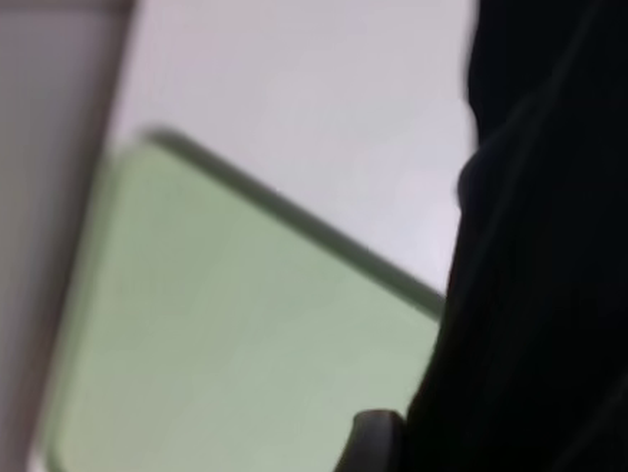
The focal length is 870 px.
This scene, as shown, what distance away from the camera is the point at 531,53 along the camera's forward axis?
1.227 ft

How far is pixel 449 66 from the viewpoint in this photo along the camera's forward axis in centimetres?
40.3

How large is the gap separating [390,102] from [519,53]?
7.1cm

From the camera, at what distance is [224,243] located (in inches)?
19.27

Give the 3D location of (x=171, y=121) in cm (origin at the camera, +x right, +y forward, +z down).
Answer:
(-7.9, 49.2, -6.3)

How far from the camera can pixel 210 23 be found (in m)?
0.46

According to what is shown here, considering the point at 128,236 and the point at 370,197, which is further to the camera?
the point at 128,236

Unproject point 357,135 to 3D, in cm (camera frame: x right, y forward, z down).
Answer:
(2.2, 43.6, -5.0)

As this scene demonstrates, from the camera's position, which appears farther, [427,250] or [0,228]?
[0,228]

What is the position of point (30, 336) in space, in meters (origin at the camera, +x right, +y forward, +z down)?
(-0.180, 0.572, 0.064)

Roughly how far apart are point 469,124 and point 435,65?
0.104ft

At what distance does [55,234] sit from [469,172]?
0.26 meters

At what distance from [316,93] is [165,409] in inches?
8.85

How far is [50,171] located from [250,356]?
15.5 centimetres

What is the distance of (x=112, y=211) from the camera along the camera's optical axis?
525 mm

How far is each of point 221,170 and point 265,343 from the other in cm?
10.0

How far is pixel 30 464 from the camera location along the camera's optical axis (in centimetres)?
61.3

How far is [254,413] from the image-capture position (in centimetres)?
50.9

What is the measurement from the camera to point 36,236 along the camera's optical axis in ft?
1.75

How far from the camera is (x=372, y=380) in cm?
46.4
